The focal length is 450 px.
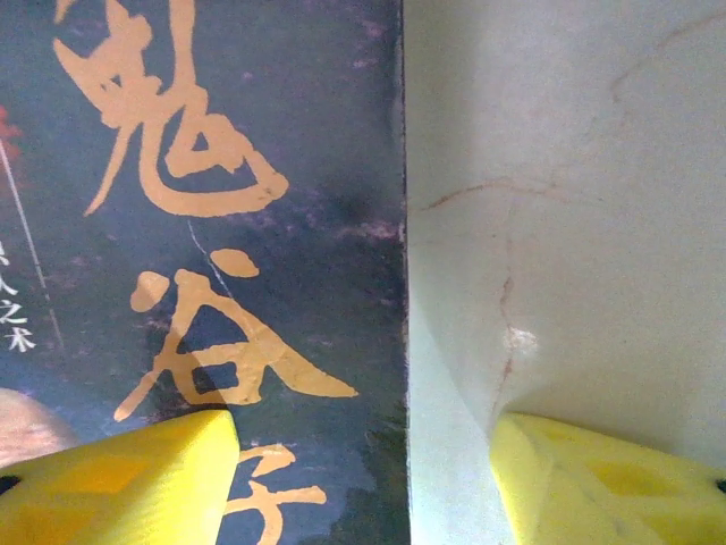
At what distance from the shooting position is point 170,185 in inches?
2.91

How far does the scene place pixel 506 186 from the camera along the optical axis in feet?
0.230

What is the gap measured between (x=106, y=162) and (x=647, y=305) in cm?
8.8

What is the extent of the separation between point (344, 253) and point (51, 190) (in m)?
0.051

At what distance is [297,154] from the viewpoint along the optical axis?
71mm

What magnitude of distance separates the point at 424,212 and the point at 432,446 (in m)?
0.051

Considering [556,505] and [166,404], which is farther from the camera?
[166,404]

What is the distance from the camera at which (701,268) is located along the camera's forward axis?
61mm

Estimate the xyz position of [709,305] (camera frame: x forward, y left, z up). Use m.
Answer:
(0.062, -0.049, -0.005)

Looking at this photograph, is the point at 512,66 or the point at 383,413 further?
the point at 383,413

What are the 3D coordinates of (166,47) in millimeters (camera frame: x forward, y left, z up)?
(66, 29, 34)

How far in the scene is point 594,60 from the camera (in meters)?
0.059

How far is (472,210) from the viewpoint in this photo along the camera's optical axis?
7.4cm

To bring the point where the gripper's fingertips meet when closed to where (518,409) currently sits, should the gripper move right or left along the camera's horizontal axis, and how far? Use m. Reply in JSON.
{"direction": "right", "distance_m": 0.028}

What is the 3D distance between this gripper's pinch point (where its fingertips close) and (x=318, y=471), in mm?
14

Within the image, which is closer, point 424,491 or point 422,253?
point 422,253

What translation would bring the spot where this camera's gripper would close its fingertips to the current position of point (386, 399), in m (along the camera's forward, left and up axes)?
(-0.005, -0.004, 0.008)

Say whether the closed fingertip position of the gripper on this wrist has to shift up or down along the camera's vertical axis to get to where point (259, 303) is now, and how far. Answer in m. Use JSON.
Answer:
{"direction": "up", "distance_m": 0.028}

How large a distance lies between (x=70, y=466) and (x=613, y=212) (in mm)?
89

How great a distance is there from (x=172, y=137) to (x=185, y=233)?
0.62 inches

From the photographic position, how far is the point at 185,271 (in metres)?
0.079

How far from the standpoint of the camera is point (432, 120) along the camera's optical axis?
0.238ft

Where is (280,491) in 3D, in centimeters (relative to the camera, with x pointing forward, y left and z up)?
(9.8, 1.8, -4.8)

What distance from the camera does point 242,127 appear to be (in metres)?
0.070

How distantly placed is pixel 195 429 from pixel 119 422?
2.4 centimetres
